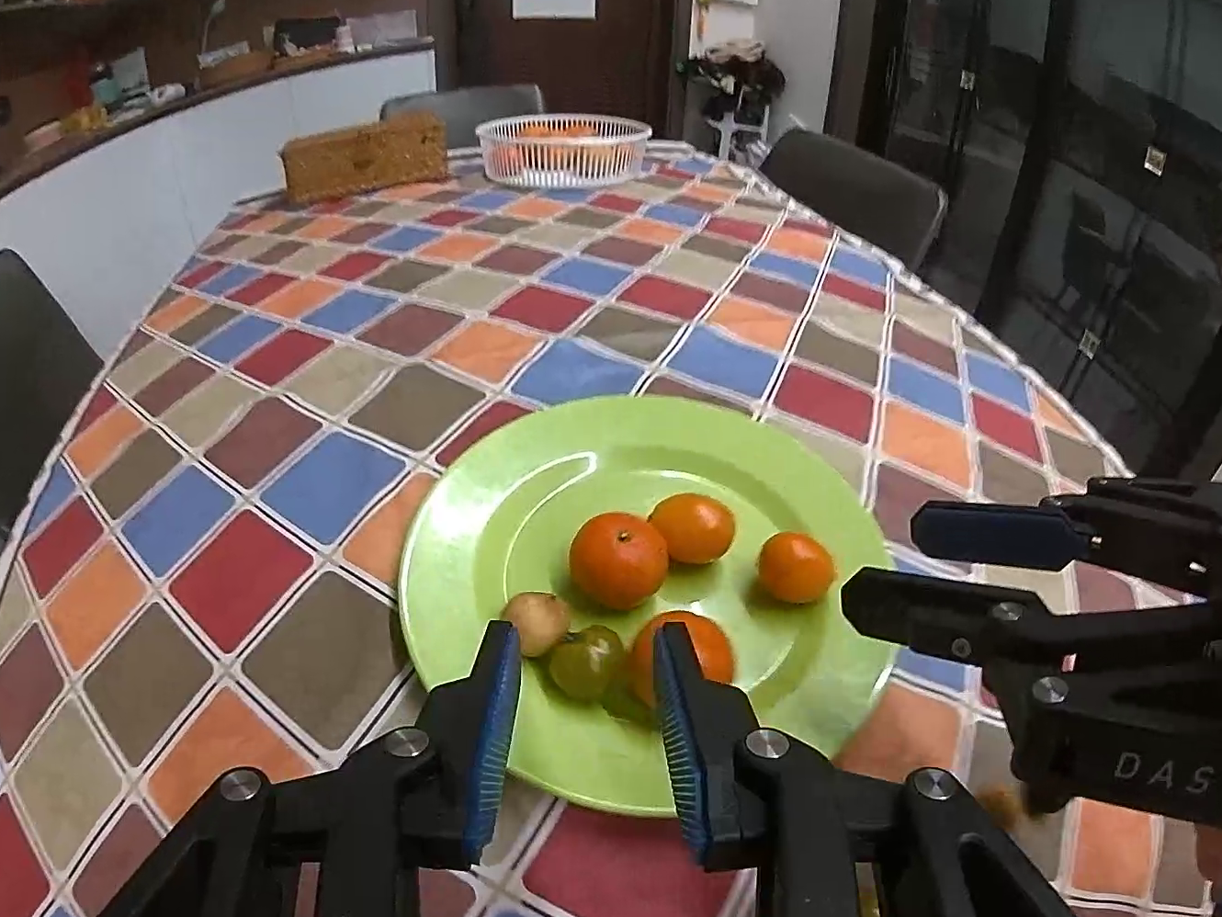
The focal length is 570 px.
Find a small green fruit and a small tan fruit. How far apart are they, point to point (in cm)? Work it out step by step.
Small green fruit: at (586, 662), depth ≈ 19.4 cm
Small tan fruit: at (536, 622), depth ≈ 20.3 cm
Gap across the image ≈ 2.2 cm
Depth gap = 20.3 − 19.4 = 0.9 cm
Straight-line distance = √(gap across the image² + depth gap²) = √(2.2² + 0.9²) = 2.4 cm
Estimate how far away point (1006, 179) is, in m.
1.00
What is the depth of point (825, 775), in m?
0.07
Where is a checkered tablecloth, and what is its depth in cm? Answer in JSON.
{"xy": [373, 349], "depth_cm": 38.6}
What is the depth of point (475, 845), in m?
0.06
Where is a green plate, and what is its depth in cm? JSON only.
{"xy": [502, 515], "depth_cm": 26.0}
